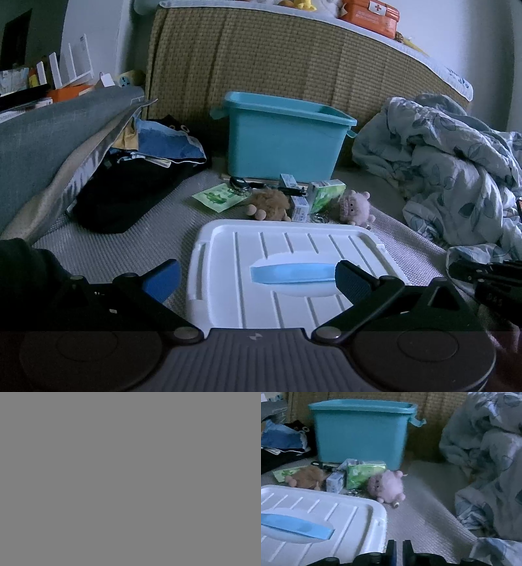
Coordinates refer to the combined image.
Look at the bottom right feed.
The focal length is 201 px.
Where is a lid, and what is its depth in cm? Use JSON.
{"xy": [295, 525], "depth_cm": 24.7}
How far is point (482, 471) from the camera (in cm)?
40.9
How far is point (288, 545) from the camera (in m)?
0.21
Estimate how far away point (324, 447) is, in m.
0.46
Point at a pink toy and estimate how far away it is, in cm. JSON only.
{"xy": [388, 486], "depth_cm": 33.6}
